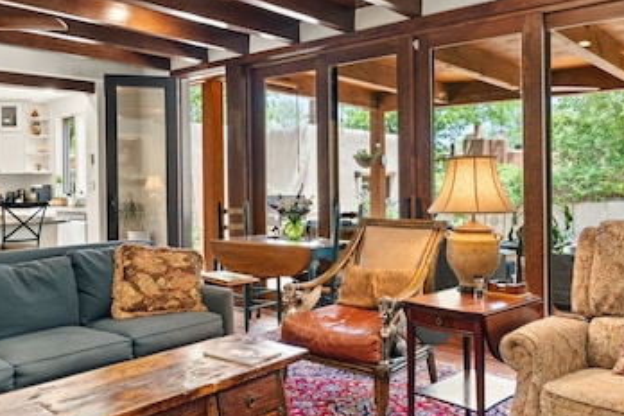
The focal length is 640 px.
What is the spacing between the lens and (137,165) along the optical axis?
6347 millimetres

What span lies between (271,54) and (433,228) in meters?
2.56

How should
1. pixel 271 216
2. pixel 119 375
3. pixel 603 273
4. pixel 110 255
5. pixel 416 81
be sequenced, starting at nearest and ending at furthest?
pixel 119 375
pixel 603 273
pixel 110 255
pixel 416 81
pixel 271 216

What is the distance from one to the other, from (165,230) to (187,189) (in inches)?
18.6

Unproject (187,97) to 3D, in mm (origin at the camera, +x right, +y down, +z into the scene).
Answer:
(-1288, -1136, 6472)

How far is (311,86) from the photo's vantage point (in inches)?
211

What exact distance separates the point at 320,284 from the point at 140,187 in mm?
3371

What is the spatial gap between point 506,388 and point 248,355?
1357 millimetres

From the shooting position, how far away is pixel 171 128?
20.7ft

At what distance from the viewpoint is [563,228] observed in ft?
13.6

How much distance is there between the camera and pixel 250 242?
15.8 ft

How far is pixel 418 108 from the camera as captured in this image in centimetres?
462

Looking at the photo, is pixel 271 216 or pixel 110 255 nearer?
pixel 110 255

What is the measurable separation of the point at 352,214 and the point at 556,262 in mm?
1595

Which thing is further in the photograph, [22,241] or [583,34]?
[22,241]

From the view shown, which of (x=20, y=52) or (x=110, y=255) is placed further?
(x=20, y=52)

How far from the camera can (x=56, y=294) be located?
3152 mm

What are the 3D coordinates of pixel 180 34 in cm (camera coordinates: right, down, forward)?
(-106, -138, 500)

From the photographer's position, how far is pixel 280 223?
548 cm

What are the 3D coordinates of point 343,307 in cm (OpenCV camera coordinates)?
(16, 54, 358)

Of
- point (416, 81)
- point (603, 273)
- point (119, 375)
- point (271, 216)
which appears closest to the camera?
point (119, 375)

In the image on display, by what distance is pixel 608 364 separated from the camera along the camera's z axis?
2621 mm

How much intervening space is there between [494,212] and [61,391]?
6.28 ft
